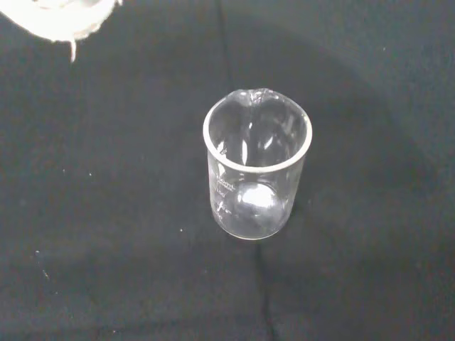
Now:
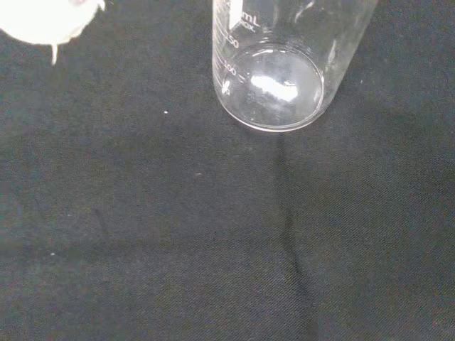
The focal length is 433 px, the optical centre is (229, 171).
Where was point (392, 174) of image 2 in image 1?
[333, 264]
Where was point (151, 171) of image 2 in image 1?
[173, 272]
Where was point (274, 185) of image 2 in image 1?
[255, 276]
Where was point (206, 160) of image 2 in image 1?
[209, 262]
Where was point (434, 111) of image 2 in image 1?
[358, 219]
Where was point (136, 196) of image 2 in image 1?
[164, 290]
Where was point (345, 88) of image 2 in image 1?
[298, 206]
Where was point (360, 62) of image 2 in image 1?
[307, 187]
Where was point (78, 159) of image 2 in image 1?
[125, 267]
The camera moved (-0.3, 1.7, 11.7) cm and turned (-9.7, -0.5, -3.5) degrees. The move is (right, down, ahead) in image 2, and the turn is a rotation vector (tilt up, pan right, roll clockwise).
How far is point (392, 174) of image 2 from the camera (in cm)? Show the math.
Same point in image 1: (333, 264)
Lens distortion: small
With the camera's turn undone = (333, 264) rotated by (9.7, 0.5, 3.5) degrees = (331, 196)
Disparity in x = 331 − 392 = -61 px
Pixels from centre = 331 − 229 = 102 px
Depth = (focal length × move right − pixels from centre × move ahead) ÷ disparity = (433 × (-0.3) − 102 × 11.7) ÷ (-61) = (-129.9 − 1193.4) ÷ (-61) = -1323.3 ÷ (-61) = 21.7 cm
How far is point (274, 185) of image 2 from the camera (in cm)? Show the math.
Same point in image 1: (255, 276)
Lens distortion: small
With the camera's turn undone = (255, 276) rotated by (9.7, 0.5, 3.5) degrees = (254, 202)
Disparity in x = 254 − 274 = -20 px
Pixels from centre = 254 − 229 = 25 px
Depth = (focal length × move right − pixels from centre × move ahead) ÷ disparity = (433 × (-0.3) − 25 × 11.7) ÷ (-20) = (-129.9 − 292.5) ÷ (-20) = -422.4 ÷ (-20) = 21.1 cm
